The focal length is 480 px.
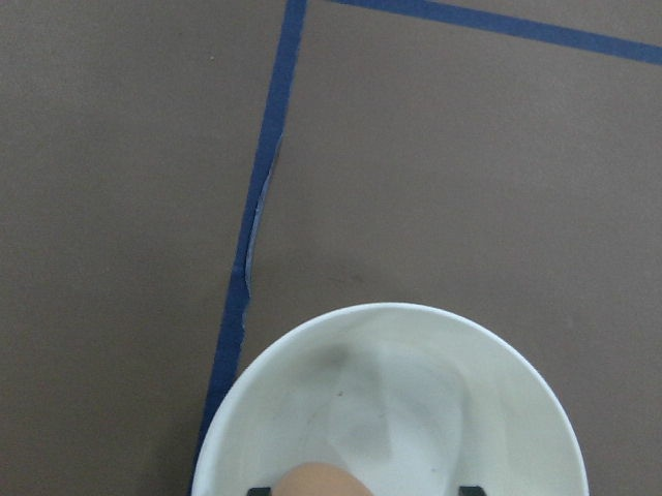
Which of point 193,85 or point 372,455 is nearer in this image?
point 372,455

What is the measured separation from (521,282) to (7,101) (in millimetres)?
234

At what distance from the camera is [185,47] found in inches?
8.47

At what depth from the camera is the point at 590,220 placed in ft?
0.706

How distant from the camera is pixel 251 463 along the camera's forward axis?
17.8 cm

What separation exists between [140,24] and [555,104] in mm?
194

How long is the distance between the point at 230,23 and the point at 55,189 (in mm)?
106

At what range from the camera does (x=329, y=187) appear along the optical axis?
0.209 metres

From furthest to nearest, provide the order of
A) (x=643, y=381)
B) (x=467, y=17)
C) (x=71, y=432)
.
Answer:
1. (x=467, y=17)
2. (x=643, y=381)
3. (x=71, y=432)

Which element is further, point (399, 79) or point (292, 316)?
point (399, 79)

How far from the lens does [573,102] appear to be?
22.5cm

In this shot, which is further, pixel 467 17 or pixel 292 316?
pixel 467 17

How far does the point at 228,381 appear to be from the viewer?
19.2 centimetres

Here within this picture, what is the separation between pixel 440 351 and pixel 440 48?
0.459ft

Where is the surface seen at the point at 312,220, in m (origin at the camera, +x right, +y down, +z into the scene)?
(-0.008, -0.013, 0.206)

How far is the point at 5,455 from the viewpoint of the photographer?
0.594ft

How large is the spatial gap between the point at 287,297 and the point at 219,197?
2.01 inches

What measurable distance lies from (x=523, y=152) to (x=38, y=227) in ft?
0.694

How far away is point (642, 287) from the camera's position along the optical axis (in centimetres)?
21.2

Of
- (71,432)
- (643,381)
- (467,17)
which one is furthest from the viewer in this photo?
(467,17)

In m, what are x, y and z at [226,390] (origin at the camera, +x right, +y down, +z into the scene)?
(-0.042, 0.056, 0.192)

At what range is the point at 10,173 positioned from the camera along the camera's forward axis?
200 millimetres

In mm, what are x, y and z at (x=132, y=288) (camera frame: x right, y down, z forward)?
(-81, 15, 195)
